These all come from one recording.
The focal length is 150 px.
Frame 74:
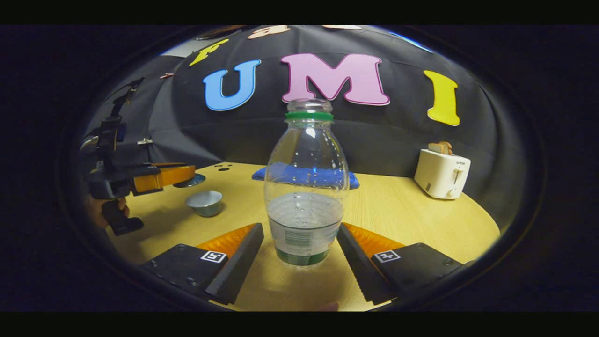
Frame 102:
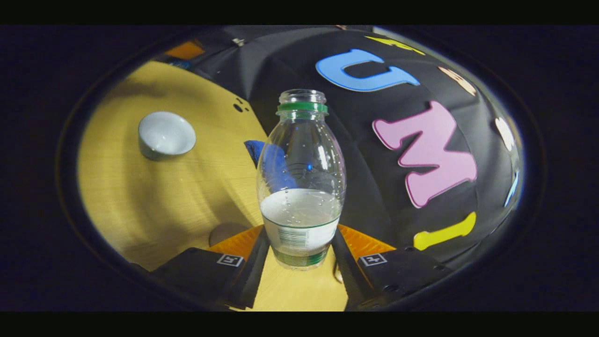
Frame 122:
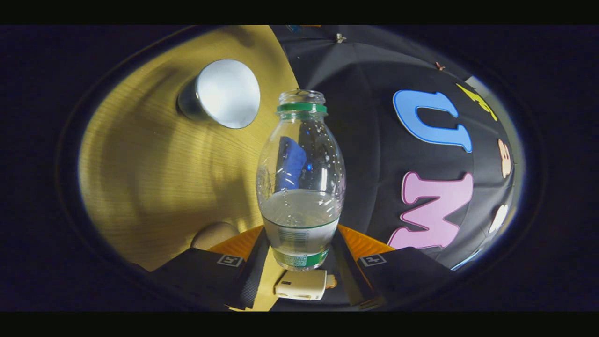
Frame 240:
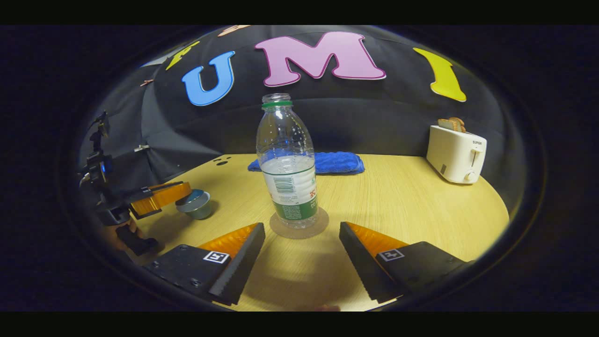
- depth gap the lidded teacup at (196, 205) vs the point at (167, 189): 2.0 inches
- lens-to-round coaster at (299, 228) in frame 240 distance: 8.8 inches
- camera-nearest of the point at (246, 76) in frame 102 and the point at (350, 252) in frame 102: The point at (350, 252) in frame 102
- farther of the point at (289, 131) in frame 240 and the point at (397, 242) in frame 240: The point at (289, 131) in frame 240
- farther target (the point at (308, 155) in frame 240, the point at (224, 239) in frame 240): The point at (308, 155) in frame 240
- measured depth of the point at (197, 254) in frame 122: 2.9 inches
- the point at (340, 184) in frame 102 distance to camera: 3.9 inches
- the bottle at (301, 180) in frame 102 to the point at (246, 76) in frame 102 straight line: 28.3 inches
